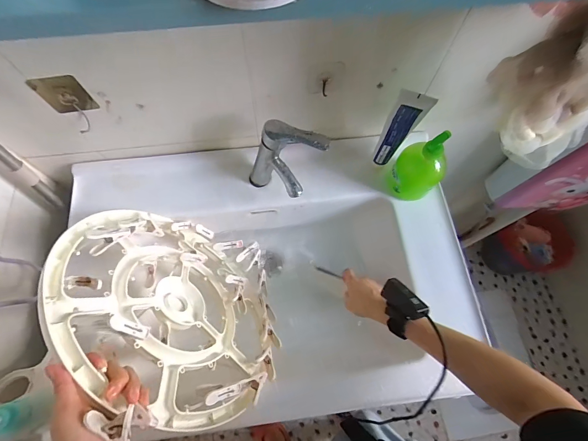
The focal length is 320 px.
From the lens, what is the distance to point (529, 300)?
128.2cm

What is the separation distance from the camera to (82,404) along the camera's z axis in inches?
12.06

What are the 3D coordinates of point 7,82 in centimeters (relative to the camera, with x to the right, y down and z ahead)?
(-47.0, -22.6, 52.0)

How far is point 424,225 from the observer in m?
0.615

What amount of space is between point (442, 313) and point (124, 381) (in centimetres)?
51.4

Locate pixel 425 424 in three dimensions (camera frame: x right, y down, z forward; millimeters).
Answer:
(484, 748, 1165)

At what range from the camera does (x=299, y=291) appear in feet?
2.209

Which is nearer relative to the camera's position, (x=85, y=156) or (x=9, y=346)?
(x=9, y=346)

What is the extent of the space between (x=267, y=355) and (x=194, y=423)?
15.5cm

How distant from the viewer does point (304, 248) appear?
27.61 inches

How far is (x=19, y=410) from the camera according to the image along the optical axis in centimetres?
35.3

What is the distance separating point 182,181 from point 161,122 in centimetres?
13.3

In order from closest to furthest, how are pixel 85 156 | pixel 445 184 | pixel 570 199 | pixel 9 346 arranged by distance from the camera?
1. pixel 9 346
2. pixel 85 156
3. pixel 570 199
4. pixel 445 184

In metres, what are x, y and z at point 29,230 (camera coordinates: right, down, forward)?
(-0.493, 0.019, 0.590)

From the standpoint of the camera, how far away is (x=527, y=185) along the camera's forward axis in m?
0.776

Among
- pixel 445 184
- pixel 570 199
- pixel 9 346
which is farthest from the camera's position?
pixel 445 184

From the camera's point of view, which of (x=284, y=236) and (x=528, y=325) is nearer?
(x=284, y=236)

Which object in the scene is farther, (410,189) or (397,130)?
(410,189)

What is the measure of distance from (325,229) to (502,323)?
3.574 ft

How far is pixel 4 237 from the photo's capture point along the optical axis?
53.4 centimetres

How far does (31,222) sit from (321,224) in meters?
0.554

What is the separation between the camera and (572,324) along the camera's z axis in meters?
1.163

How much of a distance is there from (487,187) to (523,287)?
703mm
